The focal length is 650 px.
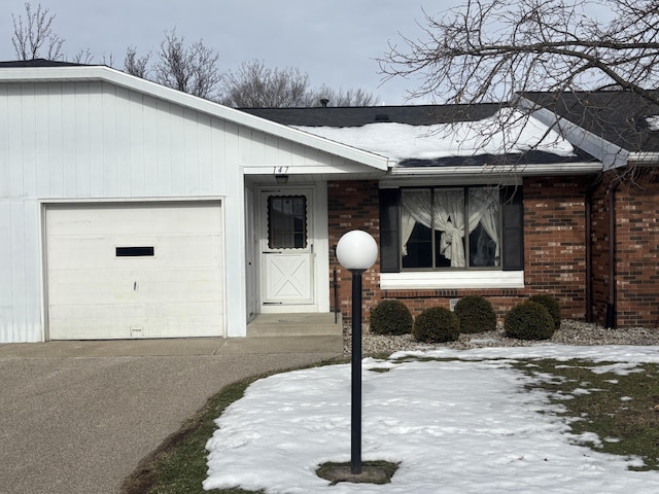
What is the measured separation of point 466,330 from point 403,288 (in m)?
1.52

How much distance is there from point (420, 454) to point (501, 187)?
7635mm

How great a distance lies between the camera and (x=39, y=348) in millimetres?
9461

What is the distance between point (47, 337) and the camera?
10078mm

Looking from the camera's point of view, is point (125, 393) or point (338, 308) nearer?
point (125, 393)

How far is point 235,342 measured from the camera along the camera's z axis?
31.3 ft

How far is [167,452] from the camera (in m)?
4.99

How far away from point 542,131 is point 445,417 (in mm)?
8834

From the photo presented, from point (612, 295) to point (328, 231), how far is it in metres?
4.85

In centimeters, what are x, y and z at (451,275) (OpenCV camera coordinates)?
(217, 50, 1149)

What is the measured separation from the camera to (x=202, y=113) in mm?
9844

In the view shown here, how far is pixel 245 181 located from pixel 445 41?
172 inches

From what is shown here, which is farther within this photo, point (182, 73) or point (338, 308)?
point (182, 73)

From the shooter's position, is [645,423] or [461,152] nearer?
[645,423]

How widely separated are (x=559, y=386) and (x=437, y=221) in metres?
5.40

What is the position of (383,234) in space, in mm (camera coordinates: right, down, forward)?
(960, -228, 11469)

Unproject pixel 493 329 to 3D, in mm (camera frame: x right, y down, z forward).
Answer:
(2645, 1335, 10406)

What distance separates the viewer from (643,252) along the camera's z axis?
1041 cm

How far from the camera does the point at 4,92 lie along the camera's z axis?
388 inches

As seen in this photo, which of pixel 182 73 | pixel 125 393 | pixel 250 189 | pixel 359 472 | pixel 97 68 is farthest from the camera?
pixel 182 73

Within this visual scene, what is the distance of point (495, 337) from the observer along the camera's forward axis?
10.1 m

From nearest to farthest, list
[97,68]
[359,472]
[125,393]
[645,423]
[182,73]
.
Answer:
[359,472], [645,423], [125,393], [97,68], [182,73]

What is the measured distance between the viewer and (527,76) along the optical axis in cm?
749
